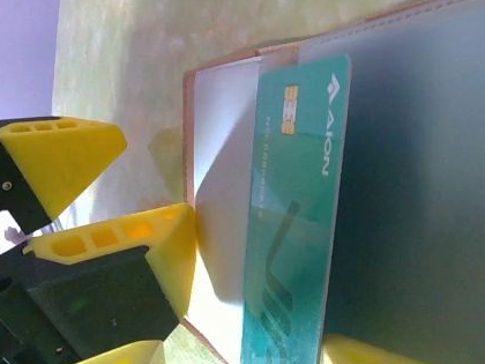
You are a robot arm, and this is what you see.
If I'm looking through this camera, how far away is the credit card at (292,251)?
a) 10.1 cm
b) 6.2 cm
a
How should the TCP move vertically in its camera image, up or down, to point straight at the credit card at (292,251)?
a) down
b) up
b
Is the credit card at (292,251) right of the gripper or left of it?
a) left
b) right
b
